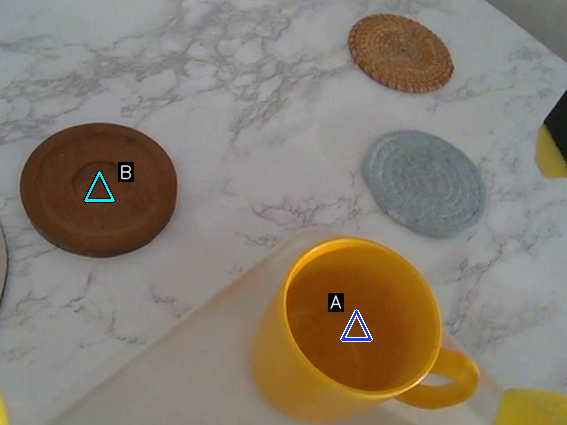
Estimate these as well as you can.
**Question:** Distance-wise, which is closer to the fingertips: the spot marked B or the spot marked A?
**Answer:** spot marked A

